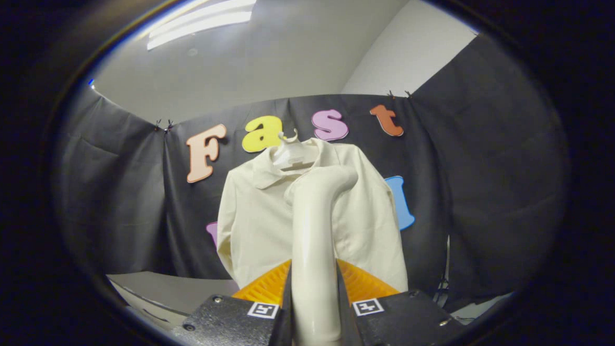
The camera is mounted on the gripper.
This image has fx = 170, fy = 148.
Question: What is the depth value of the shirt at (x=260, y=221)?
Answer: Its depth is about 36.1 cm.

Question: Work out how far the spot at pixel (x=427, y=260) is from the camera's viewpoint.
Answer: I'd estimate 58.9 cm.

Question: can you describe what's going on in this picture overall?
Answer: a wide, fisheye view from a gripper shows a cream collared garment hanging up in front of a black cloth backdrop. colorful cut-out letters are stuck on the backdrop, with the top row spelling "fast". a smooth off-white curved object is up close in the middle, between the gripper's orange fingers, and there's a bright light on the ceiling.

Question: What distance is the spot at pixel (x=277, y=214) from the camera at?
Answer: It's about 37.1 cm away.

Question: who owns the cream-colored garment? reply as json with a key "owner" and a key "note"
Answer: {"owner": null, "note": "can't tell from the photo who it belongs to"}

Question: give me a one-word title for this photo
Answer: laundry

